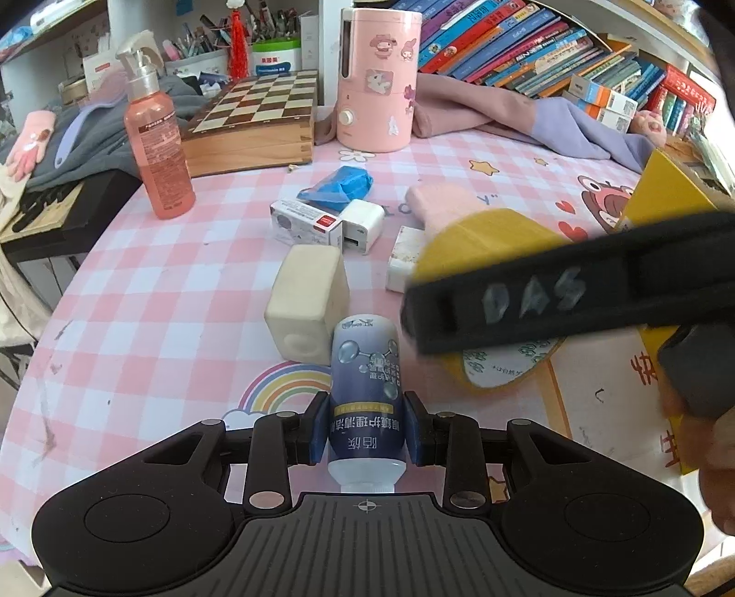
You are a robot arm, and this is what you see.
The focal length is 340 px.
Q: Taking 20 in as the threshold, is the chessboard box beyond it from the camera? (yes/no)
A: No
